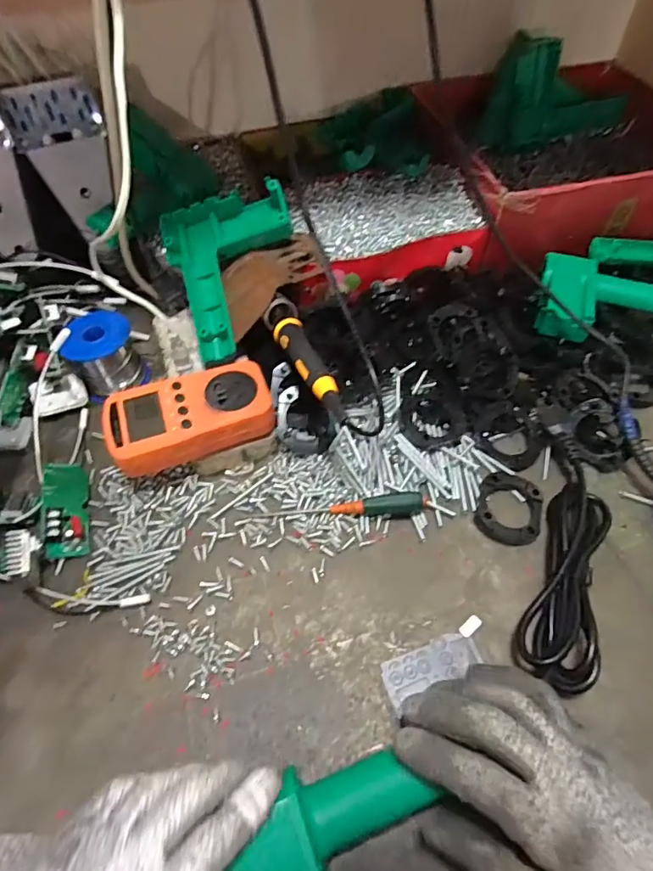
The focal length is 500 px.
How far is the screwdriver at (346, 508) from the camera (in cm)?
39.8
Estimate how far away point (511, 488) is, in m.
0.390
